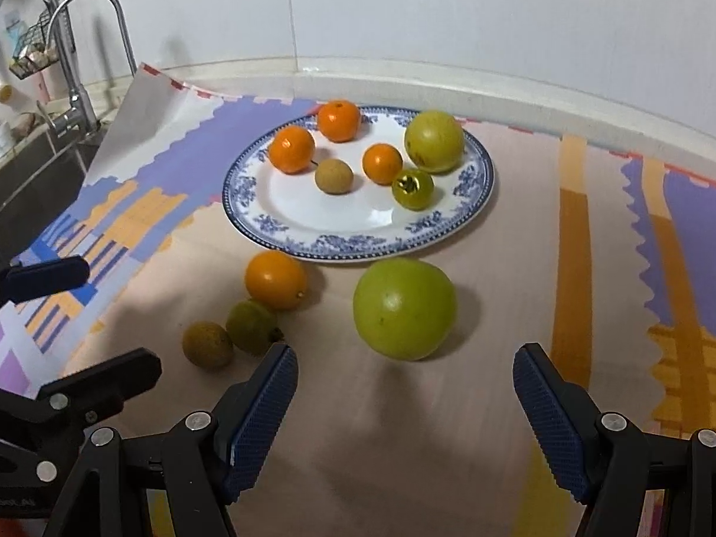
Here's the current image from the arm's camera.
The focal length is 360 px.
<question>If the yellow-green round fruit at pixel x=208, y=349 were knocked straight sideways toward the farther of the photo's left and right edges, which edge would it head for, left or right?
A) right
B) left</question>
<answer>A</answer>
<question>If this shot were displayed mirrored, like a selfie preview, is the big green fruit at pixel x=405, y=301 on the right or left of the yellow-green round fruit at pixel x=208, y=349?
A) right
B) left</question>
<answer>B</answer>
